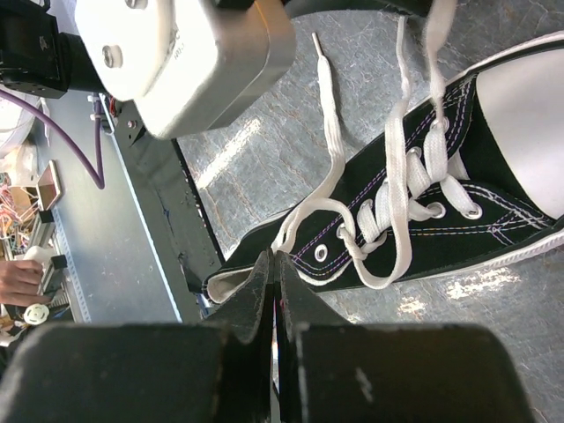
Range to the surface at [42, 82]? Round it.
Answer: Roughly 36 cm.
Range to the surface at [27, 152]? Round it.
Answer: Roughly 76 cm.
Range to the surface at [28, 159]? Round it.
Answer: Roughly 76 cm.
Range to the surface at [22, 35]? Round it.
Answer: Roughly 33 cm.
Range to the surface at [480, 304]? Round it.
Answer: Roughly 19 cm.
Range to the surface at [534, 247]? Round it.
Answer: Roughly 15 cm.
